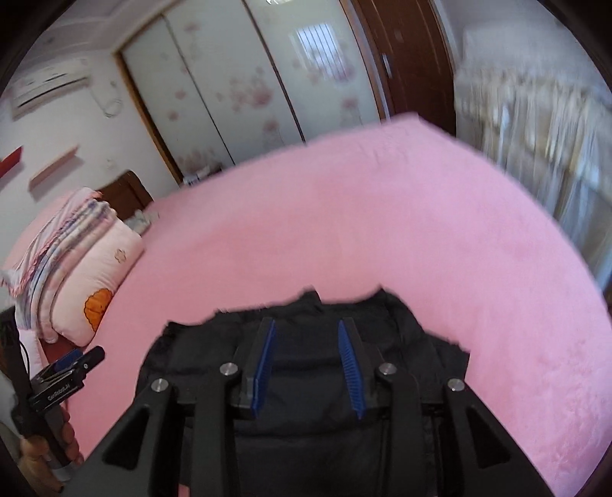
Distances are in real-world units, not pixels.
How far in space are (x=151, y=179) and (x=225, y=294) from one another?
6.240 ft

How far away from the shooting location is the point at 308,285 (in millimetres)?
442

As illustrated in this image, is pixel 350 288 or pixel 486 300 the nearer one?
pixel 486 300

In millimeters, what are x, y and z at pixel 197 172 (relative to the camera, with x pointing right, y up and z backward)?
(-1003, 832, -1873)

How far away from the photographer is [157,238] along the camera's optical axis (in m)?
0.991

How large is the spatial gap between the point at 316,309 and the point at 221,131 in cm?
202.8

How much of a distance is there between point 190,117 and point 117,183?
91.0cm

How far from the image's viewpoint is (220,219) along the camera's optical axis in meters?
0.836

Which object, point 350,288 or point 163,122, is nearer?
point 350,288

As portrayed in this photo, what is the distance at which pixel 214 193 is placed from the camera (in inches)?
44.55

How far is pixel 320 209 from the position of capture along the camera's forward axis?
0.625m

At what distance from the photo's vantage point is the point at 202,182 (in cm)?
143.9

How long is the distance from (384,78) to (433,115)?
68.2cm

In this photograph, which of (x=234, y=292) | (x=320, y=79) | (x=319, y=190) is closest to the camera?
(x=234, y=292)

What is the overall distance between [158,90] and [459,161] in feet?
7.933

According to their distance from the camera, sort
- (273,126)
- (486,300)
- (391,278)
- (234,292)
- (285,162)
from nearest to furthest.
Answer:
(486,300)
(391,278)
(234,292)
(285,162)
(273,126)

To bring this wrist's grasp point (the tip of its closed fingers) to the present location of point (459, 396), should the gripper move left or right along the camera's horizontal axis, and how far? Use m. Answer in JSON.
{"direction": "right", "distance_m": 0.049}

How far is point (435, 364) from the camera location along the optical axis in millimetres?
219

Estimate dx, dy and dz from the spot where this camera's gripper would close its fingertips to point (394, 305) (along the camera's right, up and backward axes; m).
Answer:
(0.125, -0.024, -0.183)

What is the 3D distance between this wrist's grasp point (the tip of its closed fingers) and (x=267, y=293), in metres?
0.346

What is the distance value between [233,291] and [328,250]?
23.0cm

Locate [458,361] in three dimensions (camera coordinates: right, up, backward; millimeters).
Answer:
(185, -120, -222)

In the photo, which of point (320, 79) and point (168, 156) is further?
point (168, 156)

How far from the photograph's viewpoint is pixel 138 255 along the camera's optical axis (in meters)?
0.896

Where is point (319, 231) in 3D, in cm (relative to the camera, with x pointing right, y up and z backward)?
(3.2, 7.6, -55.5)

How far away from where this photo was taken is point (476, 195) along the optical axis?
1.431 ft

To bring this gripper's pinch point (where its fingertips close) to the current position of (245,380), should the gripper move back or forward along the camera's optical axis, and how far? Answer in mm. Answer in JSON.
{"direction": "back", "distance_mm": 59}
